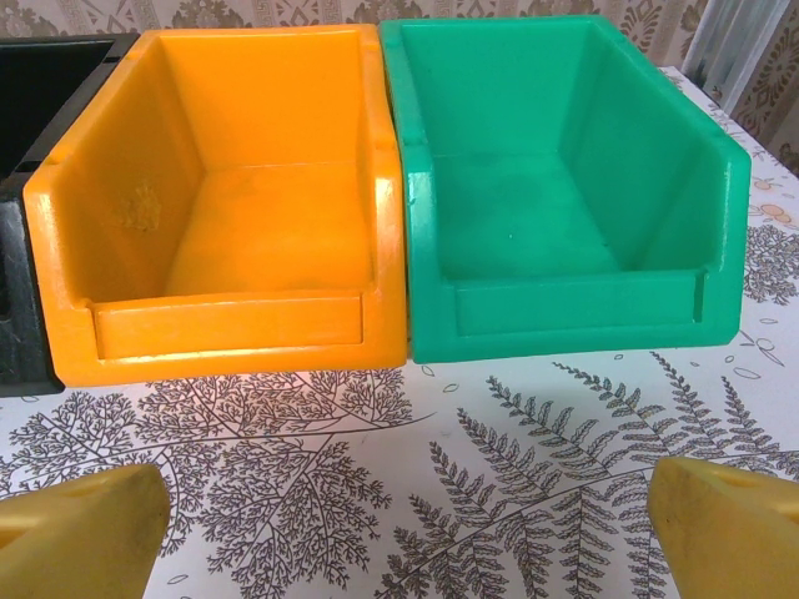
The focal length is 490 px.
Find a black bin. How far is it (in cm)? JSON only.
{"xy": [26, 112], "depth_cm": 26.5}
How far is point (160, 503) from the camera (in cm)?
9.2
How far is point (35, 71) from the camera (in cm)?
25.0
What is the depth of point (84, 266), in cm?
16.7
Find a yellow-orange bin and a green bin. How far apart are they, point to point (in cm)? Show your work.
Yellow-orange bin: at (225, 214), depth: about 26.8 cm
Green bin: at (562, 189), depth: about 28.2 cm
Difference across the image: about 19.1 cm
Depth difference = 28.2 - 26.8 = 1.4 cm
Straight-line distance = sqrt(difference across the image^2 + depth difference^2) = sqrt(19.1^2 + 1.4^2) = 19.2 cm
